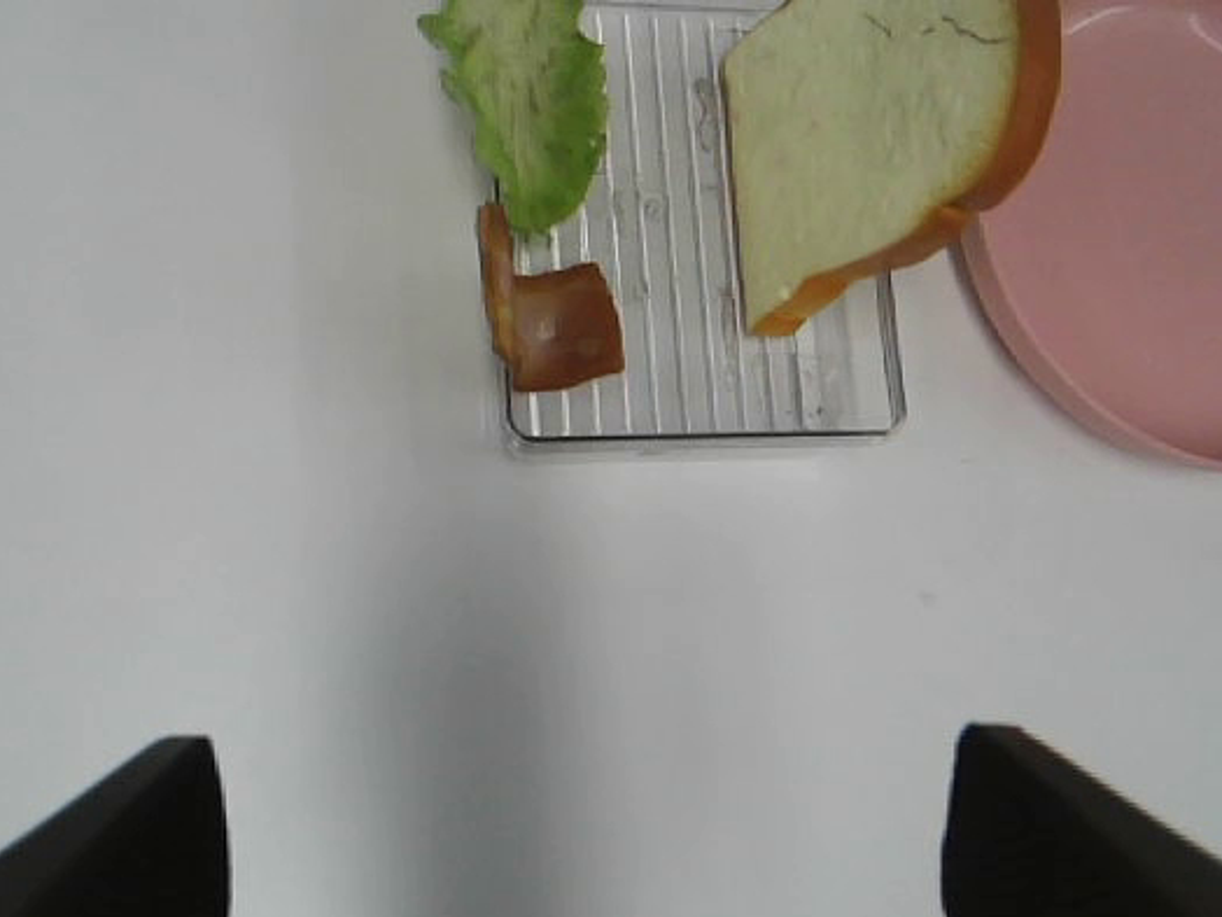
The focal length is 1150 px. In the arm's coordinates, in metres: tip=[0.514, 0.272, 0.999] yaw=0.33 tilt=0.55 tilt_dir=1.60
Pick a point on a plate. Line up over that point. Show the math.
Plate: at (1155, 269)
Spot straight below the gripper: (418, 727)
Gap right in the image ≈ 0.286 m
Gap up in the image ≈ 0.182 m
Image right, in the arm's axes = (cos(yaw), sin(yaw)) = (cos(0.33), sin(0.33)) = (0.946, 0.324)
Image up, in the arm's axes = (-sin(yaw), cos(yaw)) = (-0.324, 0.946)
Move = gap right · image right + gap up · image up = 0.286 · (0.946, 0.324) + 0.182 · (-0.324, 0.946) = (0.212, 0.265) m
New position = tip + move = (0.514, 0.272) + (0.212, 0.265) = (0.726, 0.537) m
Length of the move = √(0.212² + 0.265²) = 0.339 m
Already lined up (within 0.02 m)? 0.339 ≥ 0.02, so no
